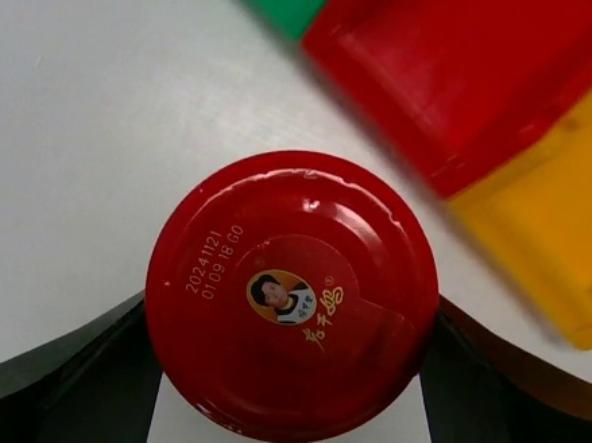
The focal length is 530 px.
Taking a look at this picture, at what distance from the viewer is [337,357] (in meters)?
0.12

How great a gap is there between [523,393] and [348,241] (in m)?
0.05

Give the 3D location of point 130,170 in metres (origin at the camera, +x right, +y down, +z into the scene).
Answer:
(-0.099, -0.030, 0.319)

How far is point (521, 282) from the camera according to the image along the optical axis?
295 mm

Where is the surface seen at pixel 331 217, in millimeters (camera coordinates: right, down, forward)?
(8, -1, 117)

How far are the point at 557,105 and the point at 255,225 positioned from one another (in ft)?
0.64

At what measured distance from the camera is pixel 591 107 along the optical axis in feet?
0.81

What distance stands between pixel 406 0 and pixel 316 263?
0.26 meters

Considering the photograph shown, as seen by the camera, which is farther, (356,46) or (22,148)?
(22,148)

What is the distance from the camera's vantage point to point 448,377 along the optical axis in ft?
0.37

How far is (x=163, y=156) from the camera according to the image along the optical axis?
320 millimetres

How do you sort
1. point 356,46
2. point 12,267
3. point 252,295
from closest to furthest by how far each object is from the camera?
1. point 252,295
2. point 356,46
3. point 12,267

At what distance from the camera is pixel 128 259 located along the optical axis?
318mm

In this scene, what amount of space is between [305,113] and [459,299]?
0.488ft

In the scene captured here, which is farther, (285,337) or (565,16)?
(565,16)

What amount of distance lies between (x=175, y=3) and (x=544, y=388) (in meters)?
0.31

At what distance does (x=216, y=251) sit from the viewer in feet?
0.38

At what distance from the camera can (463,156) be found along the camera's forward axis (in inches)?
11.05

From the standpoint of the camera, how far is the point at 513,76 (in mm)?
324

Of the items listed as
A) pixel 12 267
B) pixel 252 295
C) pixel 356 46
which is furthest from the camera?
pixel 12 267

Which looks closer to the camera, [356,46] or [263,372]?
[263,372]

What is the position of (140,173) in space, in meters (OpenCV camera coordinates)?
(-0.092, -0.029, 0.319)

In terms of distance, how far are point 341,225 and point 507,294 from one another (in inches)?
9.67
